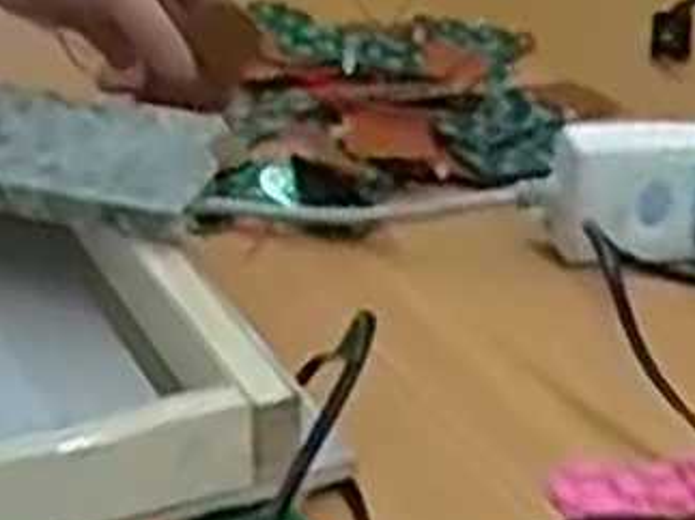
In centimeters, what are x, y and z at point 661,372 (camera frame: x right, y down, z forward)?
(11.3, 4.1, 64.1)

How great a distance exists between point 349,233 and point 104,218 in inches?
5.01

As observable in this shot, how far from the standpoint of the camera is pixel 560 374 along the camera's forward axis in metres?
0.780

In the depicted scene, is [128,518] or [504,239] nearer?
[128,518]

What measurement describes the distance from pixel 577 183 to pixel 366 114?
15.2cm

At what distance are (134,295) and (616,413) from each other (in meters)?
0.239

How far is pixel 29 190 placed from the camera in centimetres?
64.3

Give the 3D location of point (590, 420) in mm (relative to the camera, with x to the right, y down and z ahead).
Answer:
(109, 73, 792)

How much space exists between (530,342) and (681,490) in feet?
0.647

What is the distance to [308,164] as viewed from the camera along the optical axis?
788 mm

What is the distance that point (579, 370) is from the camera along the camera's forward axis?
77.9cm

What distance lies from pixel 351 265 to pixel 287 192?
2.14 inches

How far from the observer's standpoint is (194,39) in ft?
2.524

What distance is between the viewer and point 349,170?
782 millimetres

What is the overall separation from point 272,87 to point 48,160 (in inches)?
8.18

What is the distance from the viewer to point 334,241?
73.5 cm

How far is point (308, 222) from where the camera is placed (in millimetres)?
730

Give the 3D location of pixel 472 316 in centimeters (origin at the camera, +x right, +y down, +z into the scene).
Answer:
(5.4, 2.5, 75.7)

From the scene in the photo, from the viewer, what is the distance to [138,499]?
53.9 centimetres
